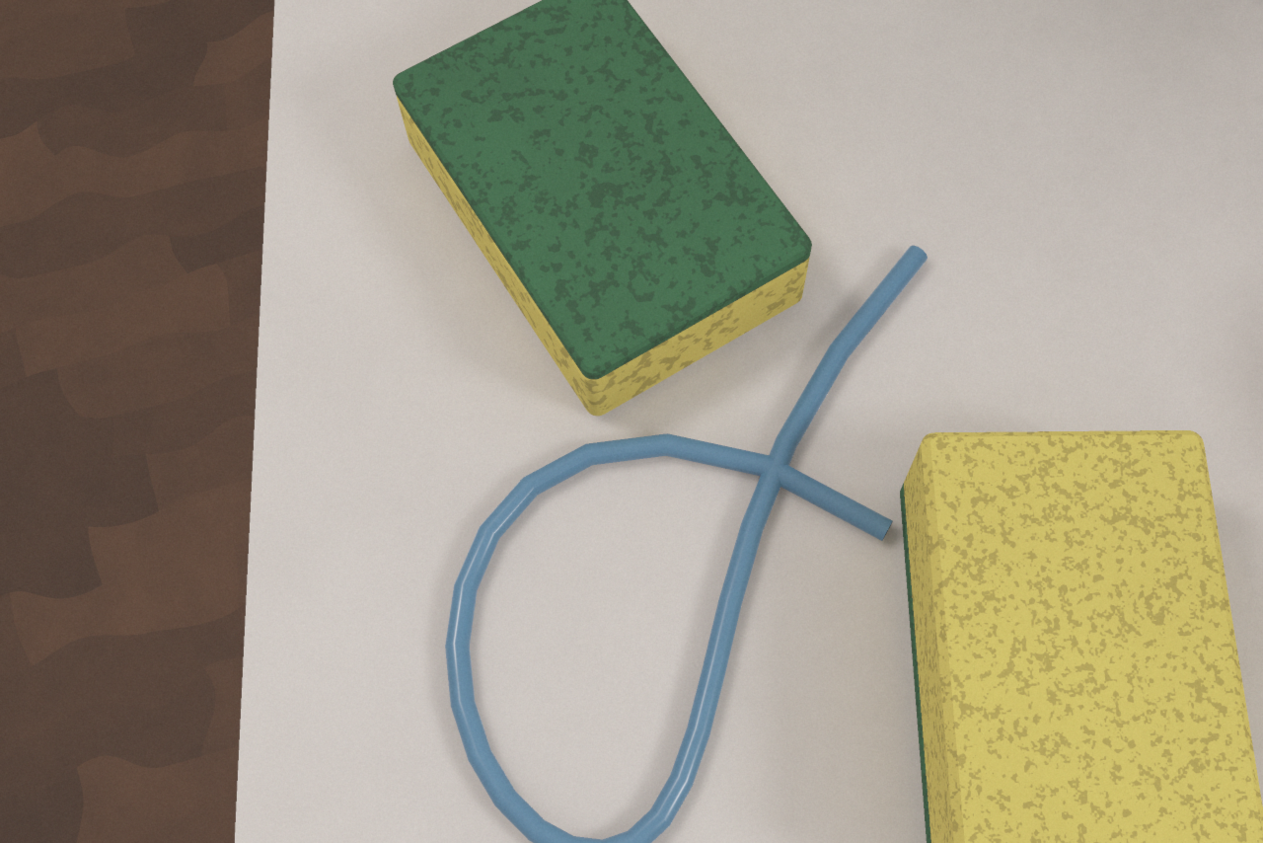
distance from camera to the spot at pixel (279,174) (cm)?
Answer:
44.4 centimetres
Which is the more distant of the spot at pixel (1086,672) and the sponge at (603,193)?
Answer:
The sponge at (603,193)
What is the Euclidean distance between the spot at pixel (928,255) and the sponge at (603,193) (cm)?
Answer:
9.8 centimetres
